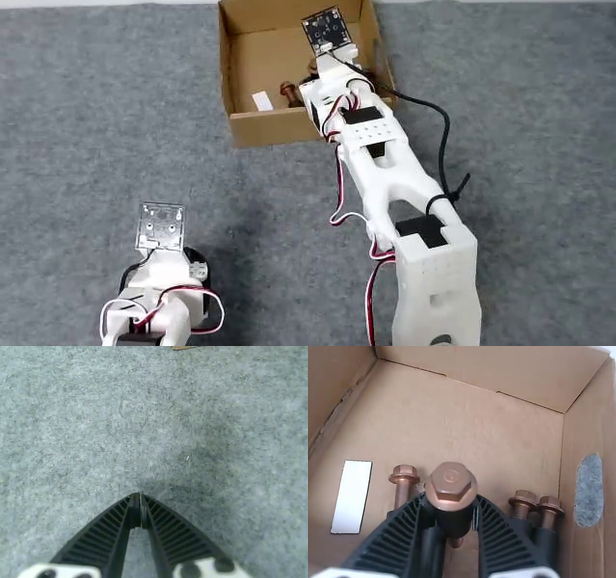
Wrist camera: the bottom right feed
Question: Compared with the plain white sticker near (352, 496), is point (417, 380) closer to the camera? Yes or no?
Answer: no

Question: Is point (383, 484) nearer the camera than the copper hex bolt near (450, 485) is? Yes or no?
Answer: no

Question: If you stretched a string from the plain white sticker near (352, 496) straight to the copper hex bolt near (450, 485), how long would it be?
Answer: Approximately 0.098 meters.

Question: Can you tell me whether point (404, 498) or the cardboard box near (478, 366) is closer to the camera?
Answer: That would be point (404, 498).

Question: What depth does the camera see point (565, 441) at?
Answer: I'd say 0.219 meters.

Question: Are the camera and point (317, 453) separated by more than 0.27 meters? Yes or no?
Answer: no

